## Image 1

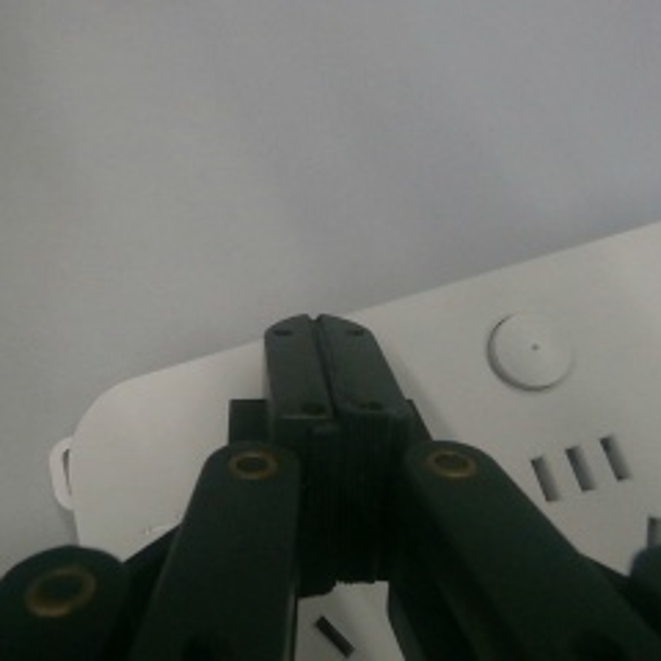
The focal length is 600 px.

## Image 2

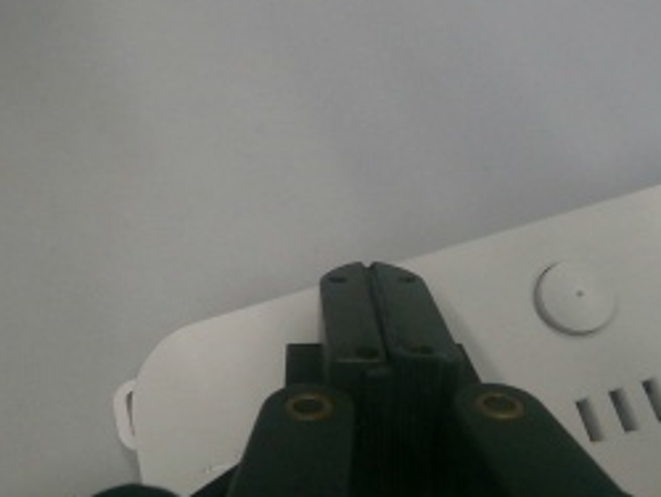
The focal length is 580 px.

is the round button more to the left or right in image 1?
right
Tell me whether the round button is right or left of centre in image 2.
right
